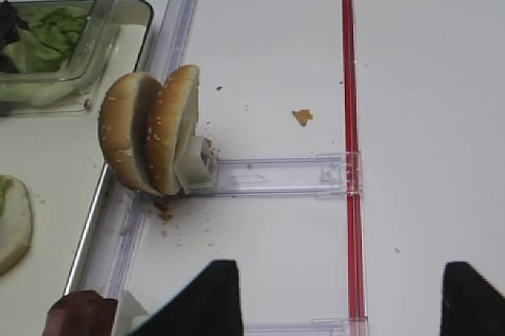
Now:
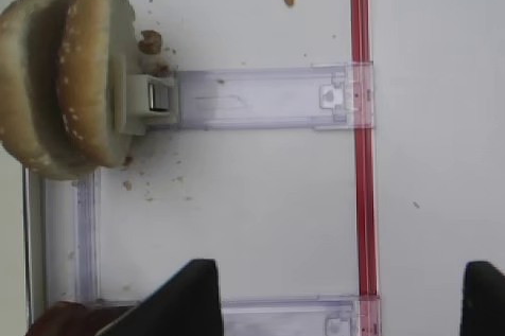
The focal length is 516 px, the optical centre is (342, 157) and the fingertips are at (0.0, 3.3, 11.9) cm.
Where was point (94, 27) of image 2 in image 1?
[179, 90]
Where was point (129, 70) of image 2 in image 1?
[192, 134]
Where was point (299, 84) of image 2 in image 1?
[306, 167]
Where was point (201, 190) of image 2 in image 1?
[222, 238]
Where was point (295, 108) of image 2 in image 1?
[302, 181]
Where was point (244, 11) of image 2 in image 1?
[271, 128]
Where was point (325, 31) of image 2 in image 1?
[326, 139]
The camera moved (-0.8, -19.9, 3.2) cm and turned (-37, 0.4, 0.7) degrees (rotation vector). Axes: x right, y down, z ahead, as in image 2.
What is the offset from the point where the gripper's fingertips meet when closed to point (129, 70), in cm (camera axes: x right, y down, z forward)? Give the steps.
In image 1: (192, 134)
Lens distortion: small
With the camera's turn undone = (192, 134) rotated by (37, -0.4, -0.7) degrees = (140, -267)
Parallax in y = -267 - 70 = -337 px
Pixels from centre = -267 - 157 = -424 px
Depth = (focal length · move down - pixels from centre · move ahead) / parallax = (516 · (-19.9) - (-424) · 3.2) / (-337) = (-10268.4 - (-1356.8)) / (-337) = -8911.6 / (-337) = 26.4 cm
Right of the camera = (x - centre x) · depth / focal length = (129 - 342) · 26.4 / 516 = -10.9 cm
Down from the camera = (y - centre y) · depth / focal length = (70 - 157) · 26.4 / 516 = -4.5 cm
From the fingertips = (right, down, depth) - fingertips = (-10.9, -4.5, 26.4) - (0.0, 3.3, 11.9) = (-10.9, -7.8, 14.5) cm
Between the fingers? no
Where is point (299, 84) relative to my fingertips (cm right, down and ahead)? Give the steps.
In image 1: (306, 167)
Lens distortion: small
With the camera's turn undone = (306, 167) rotated by (37, -0.4, -0.7) degrees = (291, -216)
Parallax in y = -216 - 84 = -300 px
Pixels from centre = -216 - 157 = -373 px
Depth = (focal length · move down - pixels from centre · move ahead) / parallax = (516 · (-19.9) - (-373) · 3.2) / (-300) = (-10268.4 - (-1193.6)) / (-300) = -9074.8 / (-300) = 30.2 cm
Right of the camera = (x - centre x) · depth / focal length = (299 - 342) · 30.2 / 516 = -2.5 cm
Down from the camera = (y - centre y) · depth / focal length = (84 - 157) · 30.2 / 516 = -4.3 cm
From the fingertips = (right, down, depth) - fingertips = (-2.5, -4.3, 30.2) - (0.0, 3.3, 11.9) = (-2.5, -7.6, 18.3) cm
Between the fingers? no
